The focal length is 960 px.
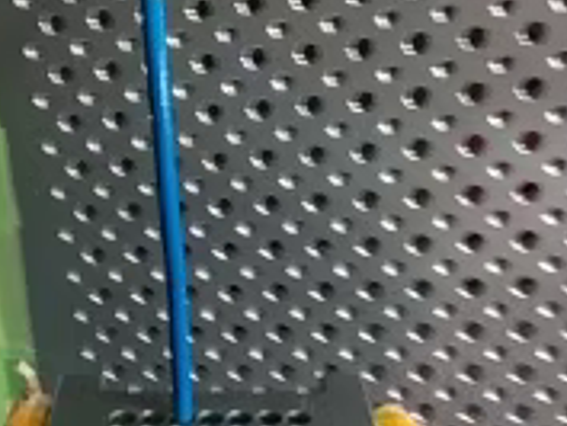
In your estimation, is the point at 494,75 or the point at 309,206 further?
the point at 309,206

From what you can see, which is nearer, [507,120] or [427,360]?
[507,120]

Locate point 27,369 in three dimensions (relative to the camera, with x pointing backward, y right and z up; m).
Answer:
(-0.448, -0.122, -0.075)

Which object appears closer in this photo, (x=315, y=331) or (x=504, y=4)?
(x=504, y=4)

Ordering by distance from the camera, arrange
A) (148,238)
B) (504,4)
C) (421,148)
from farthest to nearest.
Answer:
(148,238) → (421,148) → (504,4)

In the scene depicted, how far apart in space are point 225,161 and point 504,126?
0.11m

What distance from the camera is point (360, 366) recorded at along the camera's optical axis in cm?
42.1

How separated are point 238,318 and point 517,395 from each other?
12.3 centimetres

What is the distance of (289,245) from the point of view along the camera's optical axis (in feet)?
1.33

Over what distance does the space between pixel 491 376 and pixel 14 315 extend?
0.706 feet

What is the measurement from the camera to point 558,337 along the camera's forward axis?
0.40m

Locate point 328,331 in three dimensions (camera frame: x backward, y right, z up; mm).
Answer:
(-420, 20, -52)

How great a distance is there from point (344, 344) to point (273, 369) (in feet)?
0.12

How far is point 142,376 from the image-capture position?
0.44 m

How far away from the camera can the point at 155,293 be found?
42.1 cm

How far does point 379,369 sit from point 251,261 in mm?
75

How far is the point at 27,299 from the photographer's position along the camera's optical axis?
0.43 metres

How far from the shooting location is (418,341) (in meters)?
0.41

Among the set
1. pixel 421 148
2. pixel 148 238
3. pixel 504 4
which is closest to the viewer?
pixel 504 4

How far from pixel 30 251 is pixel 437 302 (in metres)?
0.18

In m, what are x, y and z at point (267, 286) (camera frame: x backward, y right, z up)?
(-0.413, -0.007, -0.032)

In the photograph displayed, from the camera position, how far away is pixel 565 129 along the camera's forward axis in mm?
372

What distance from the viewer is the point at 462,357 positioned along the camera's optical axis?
412 millimetres
